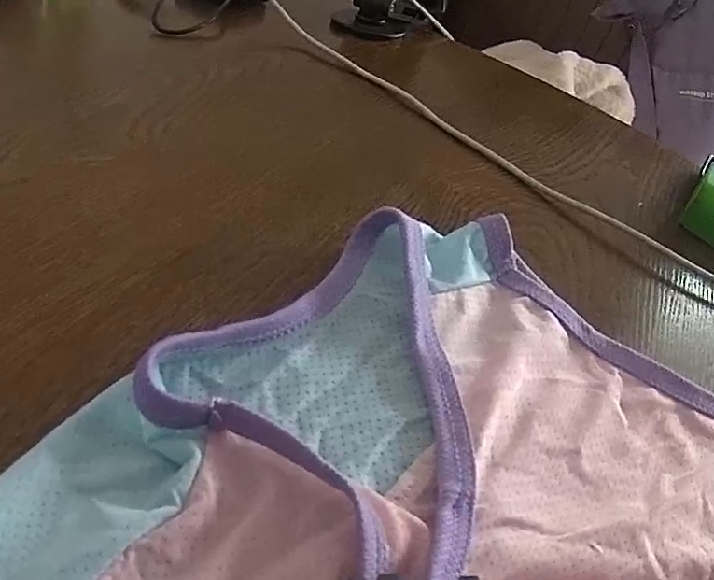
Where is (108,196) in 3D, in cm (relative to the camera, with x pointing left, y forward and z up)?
(10.6, 28.5, 4.3)

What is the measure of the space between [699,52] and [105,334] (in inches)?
31.76

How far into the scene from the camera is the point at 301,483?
7.32 inches

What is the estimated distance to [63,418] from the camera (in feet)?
0.634

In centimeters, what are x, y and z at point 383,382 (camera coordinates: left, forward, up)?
(-0.9, 22.9, -3.0)

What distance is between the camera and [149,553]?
161mm

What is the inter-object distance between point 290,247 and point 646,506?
167 mm

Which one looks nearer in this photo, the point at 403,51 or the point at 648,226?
the point at 648,226

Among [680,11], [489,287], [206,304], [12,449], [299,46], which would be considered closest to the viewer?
[12,449]

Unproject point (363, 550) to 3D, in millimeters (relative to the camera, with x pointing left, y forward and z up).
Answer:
(-1, 170, -66)

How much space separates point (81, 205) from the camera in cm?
27.7

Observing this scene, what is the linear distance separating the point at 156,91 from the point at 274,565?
0.291 meters

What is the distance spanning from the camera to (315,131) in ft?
1.207

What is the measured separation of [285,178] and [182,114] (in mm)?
81

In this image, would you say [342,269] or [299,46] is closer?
[342,269]

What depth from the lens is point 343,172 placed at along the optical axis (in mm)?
338

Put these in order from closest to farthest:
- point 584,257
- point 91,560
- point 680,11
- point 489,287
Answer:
point 91,560, point 489,287, point 584,257, point 680,11

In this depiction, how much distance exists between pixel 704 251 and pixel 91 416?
1.122ft

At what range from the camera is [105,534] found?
0.161m

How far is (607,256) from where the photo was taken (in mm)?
337

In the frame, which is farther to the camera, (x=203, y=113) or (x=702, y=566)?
(x=203, y=113)

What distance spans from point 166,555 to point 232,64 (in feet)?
1.091

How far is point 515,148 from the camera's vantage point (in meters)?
0.410
